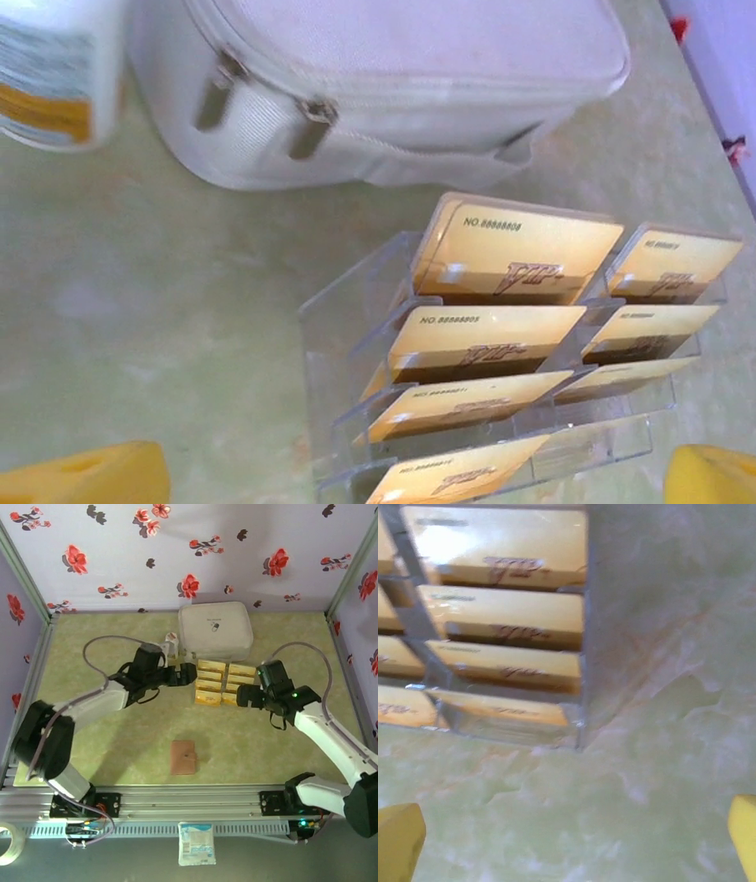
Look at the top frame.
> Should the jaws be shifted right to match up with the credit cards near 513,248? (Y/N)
Y
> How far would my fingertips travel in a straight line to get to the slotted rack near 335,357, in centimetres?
15 cm, roughly.
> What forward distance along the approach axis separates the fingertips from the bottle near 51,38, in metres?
0.10 m more.
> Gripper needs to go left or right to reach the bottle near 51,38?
Left, I think.
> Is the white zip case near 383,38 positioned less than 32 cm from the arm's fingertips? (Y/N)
Y
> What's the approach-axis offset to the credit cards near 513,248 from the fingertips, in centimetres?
10 cm ahead.
